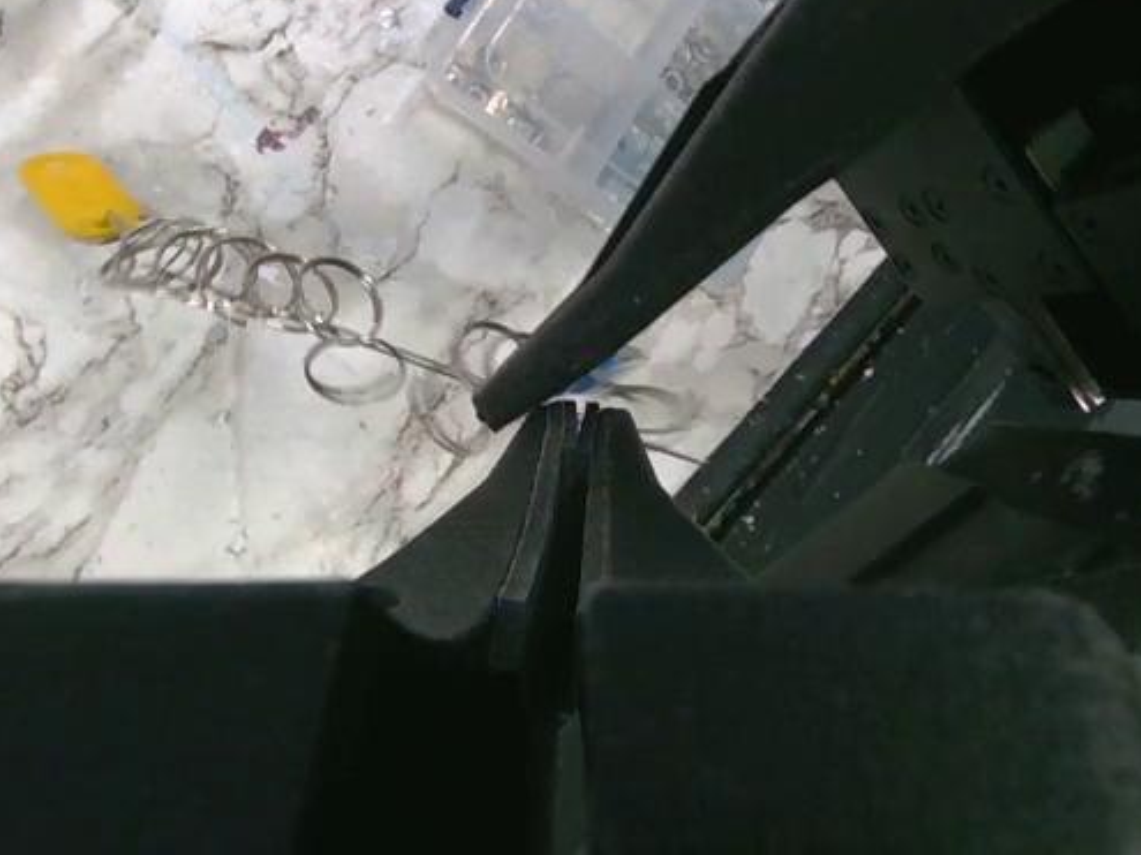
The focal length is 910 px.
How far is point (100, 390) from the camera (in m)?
0.297
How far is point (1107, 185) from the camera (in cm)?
11.3
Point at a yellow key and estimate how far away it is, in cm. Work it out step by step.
Pixel: (72, 185)
Edge pixels: (45, 156), (116, 237)
Span in the image = sqrt((116 - 45)^2 + (237 - 156)^2) = 108 px
Physical span: about 3.3 cm
Depth = focal length * physical span / span in the image = 910 * 3.3 / 108 = 27.8 cm
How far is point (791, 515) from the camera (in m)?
0.405
